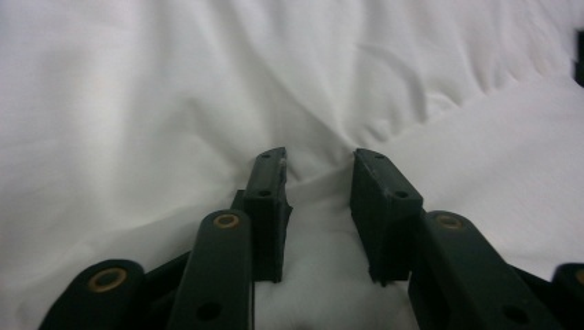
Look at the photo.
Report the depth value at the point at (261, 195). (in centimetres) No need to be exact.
8

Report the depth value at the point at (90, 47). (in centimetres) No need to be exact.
14

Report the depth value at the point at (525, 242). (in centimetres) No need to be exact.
13

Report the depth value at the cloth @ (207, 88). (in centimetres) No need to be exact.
12

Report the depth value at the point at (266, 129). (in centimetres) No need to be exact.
12

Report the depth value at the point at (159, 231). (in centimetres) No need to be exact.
10

